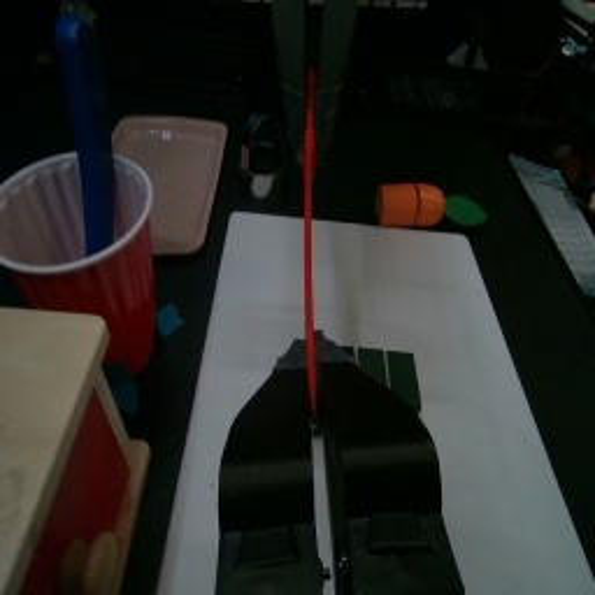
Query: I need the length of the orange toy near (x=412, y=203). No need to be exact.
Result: 80 mm
